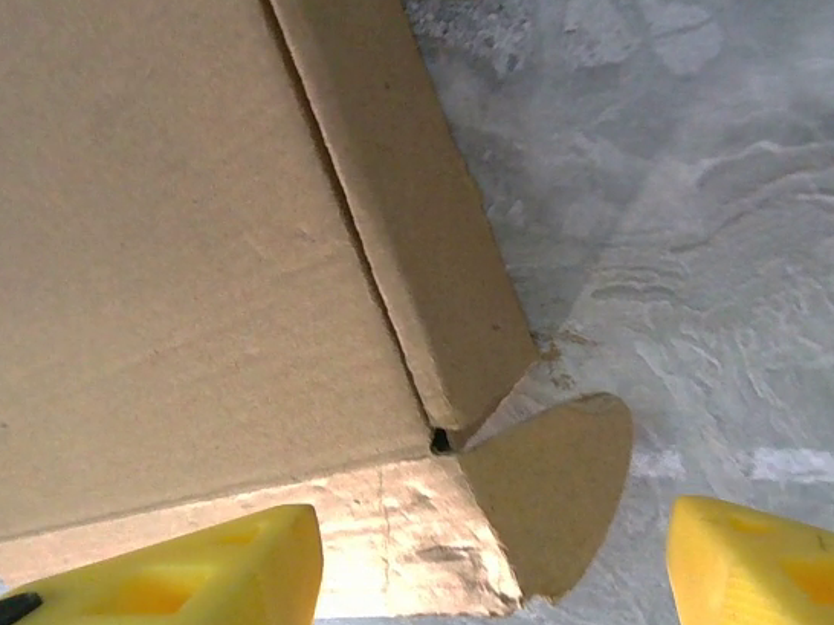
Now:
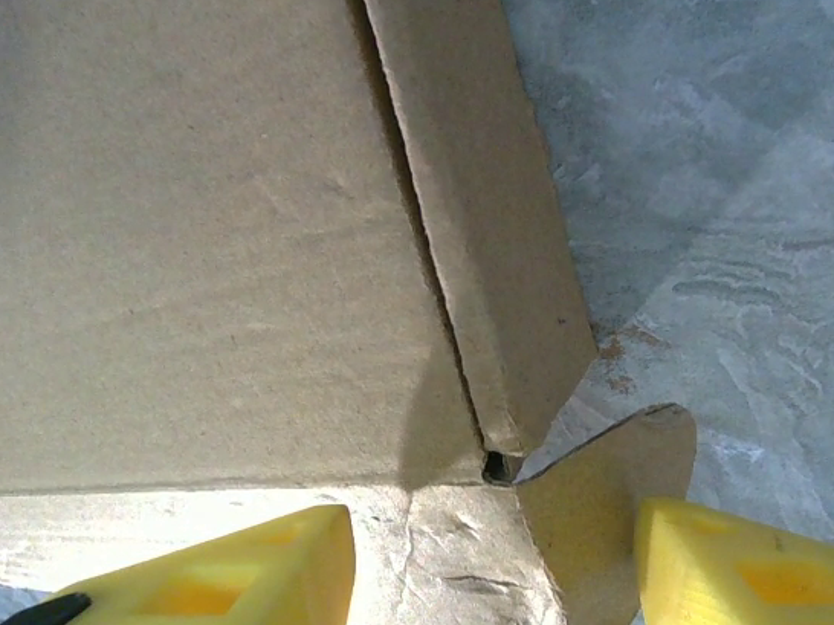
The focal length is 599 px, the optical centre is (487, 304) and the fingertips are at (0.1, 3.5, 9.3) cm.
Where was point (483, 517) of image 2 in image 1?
[437, 486]
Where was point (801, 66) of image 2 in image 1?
[658, 109]
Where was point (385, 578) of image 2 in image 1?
[372, 559]
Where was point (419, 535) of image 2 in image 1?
[392, 512]
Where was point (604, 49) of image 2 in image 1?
[512, 111]
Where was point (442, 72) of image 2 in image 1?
[373, 142]
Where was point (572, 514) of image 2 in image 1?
[511, 482]
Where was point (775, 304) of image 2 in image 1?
[672, 299]
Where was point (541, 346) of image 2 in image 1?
[475, 345]
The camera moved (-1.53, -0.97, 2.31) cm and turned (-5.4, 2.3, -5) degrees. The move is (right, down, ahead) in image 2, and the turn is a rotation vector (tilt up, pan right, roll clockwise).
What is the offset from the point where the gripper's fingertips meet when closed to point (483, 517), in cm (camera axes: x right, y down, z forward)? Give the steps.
Match in image 1: (437, 486)
Lens distortion: small
Corrected for the turn = (437, 486) rotated by (5.4, -2.3, 5) degrees = (401, 421)
Disparity in y = 421 − 517 = -96 px
Pixels from centre = 421 − 304 = 117 px
Depth = (focal length × move down − pixels from centre × move ahead) / disparity = (599 × (-0.97) − 117 × 2.31) / (-96) = (-581.03 − 270.27) / (-96) = -851.3 / (-96) = 8.9 cm
Right of the camera = (x − centre x) × depth / focal length = (483 − 487) × 8.9 / 599 = -0.1 cm
Down from the camera = (y − centre y) × depth / focal length = (517 − 304) × 8.9 / 599 = 3.2 cm
Offset = (right, down, depth) − fingertips = (-0.1, 3.2, 8.9) − (0.1, 3.5, 9.3) = (-0.2, -0.3, -0.4) cm
Between the fingers? yes
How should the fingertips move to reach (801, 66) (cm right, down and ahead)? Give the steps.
Match in image 1: (658, 109)
Lens distortion: small
Corrected for the turn = (658, 109) rotated by (5.4, -2.3, 5) degrees = (657, 62)
Disparity in x = 657 − 801 = -144 px
Pixels from centre = 657 − 487 = 170 px
Depth = (focal length × move right − pixels from centre × move ahead) / disparity = (599 × (-1.53) − 170 × 2.31) / (-144) = (-916.47 − 392.7) / (-144) = -1309.17 / (-144) = 9.1 cm
Right of the camera = (x − centre x) × depth / focal length = (801 − 487) × 9.1 / 599 = 4.8 cm
Down from the camera = (y − centre y) × depth / focal length = (66 − 304) × 9.1 / 599 = -3.6 cm
Offset = (right, down, depth) − fingertips = (4.8, -3.6, 9.1) − (0.1, 3.5, 9.3) = (4.7, -7.1, -0.2) cm
Between the fingers? no
